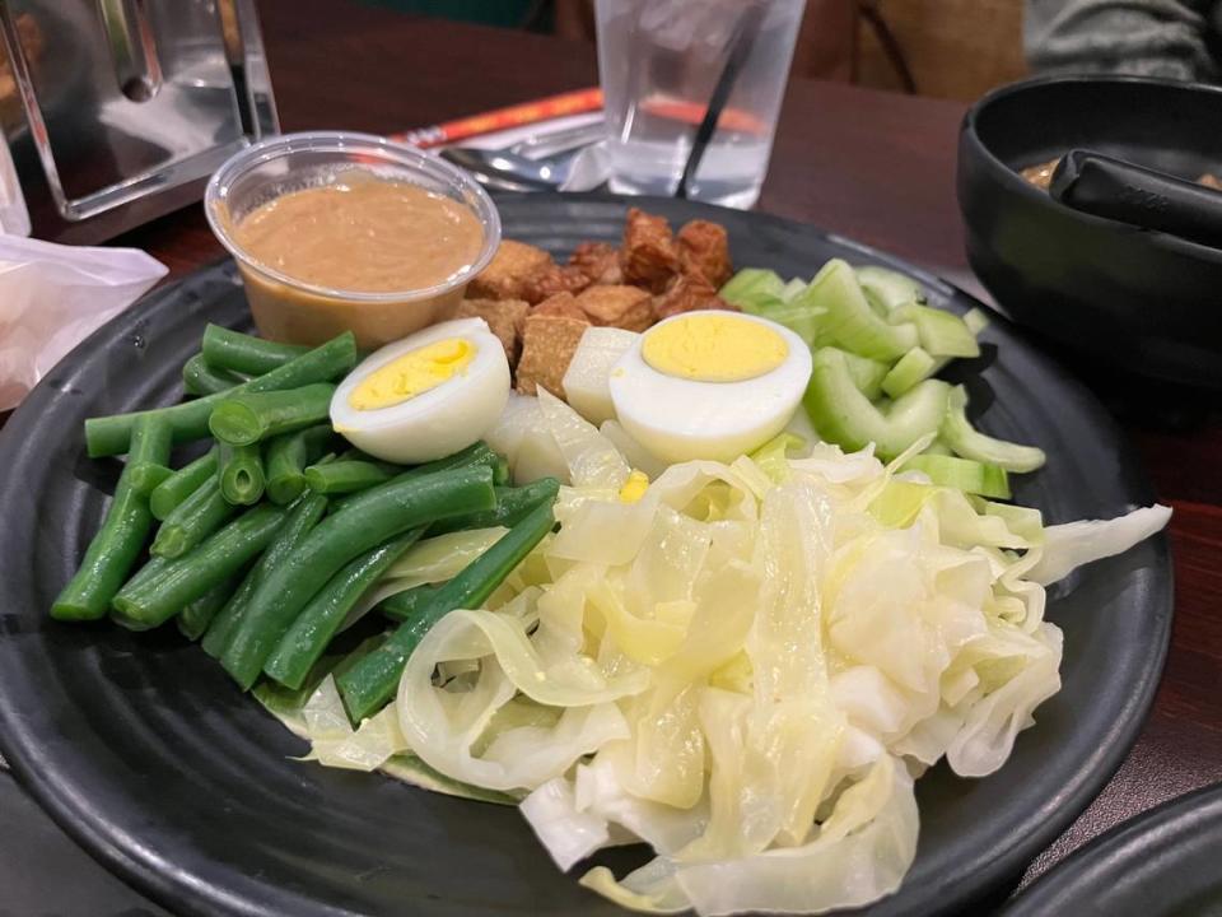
Q1. Estimate the clear plastic cup near 321,170's real width, not how big it looks in the image. Don't use digits.
A1. Seventy-five millimetres.

Q2. What's the as-the-crow-flies distance from the halved boiled egg near 709,385 to the clear plastic cup near 321,170? Don't use digits.
A2. One hundred thirty-three millimetres.

Q3. Does the halved boiled egg near 709,385 fit in 99 millimetres of space side to side? (yes/no)
A3. Yes.

